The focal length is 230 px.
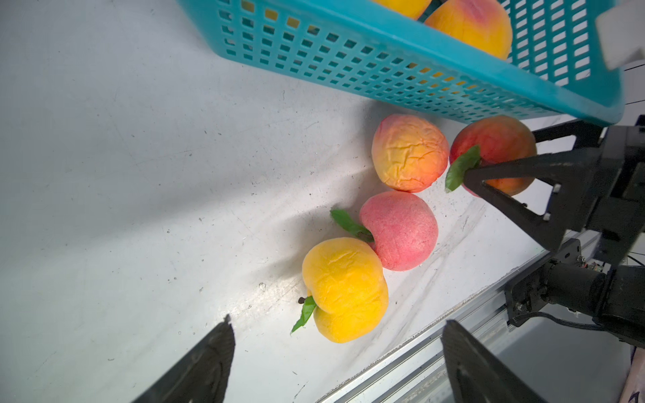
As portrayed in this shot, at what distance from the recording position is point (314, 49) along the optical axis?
141 millimetres

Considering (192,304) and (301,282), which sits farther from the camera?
(301,282)

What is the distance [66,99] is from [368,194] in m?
0.246

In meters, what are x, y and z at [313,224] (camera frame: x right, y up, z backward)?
(-0.016, -0.022, -0.226)

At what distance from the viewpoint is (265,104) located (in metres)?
0.200

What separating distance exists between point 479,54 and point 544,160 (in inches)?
3.17

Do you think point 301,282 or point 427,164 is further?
point 301,282

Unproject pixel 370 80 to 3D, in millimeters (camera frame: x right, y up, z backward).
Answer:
(32, 90, -181)

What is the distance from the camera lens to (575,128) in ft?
0.610

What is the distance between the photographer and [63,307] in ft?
0.530

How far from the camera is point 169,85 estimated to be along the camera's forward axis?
6.84 inches

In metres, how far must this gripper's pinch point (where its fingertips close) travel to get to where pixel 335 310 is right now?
0.078

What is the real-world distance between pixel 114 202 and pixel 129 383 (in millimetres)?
136

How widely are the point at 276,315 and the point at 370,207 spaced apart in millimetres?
133

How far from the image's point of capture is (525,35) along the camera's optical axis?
23.5 centimetres

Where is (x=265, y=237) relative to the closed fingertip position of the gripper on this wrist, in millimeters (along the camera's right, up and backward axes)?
(-60, 19, -115)

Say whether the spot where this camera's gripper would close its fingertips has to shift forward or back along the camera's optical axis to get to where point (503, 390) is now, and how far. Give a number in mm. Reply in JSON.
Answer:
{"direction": "back", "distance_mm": 36}

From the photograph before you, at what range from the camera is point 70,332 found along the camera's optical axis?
16.4 cm

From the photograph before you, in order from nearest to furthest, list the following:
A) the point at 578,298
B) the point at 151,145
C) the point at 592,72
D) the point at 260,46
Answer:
the point at 260,46 → the point at 151,145 → the point at 592,72 → the point at 578,298

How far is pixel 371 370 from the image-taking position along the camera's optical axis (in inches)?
10.58

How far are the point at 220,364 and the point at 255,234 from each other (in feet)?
0.417

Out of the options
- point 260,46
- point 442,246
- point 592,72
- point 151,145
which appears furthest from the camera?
point 442,246

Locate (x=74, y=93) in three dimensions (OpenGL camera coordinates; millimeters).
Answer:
(-175, 69, -155)

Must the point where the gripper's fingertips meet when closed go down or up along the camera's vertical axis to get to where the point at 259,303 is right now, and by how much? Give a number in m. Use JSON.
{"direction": "down", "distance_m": 0.039}

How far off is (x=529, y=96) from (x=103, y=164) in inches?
11.73

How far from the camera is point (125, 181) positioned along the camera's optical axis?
0.553 ft

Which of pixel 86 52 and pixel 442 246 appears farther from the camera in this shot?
pixel 442 246
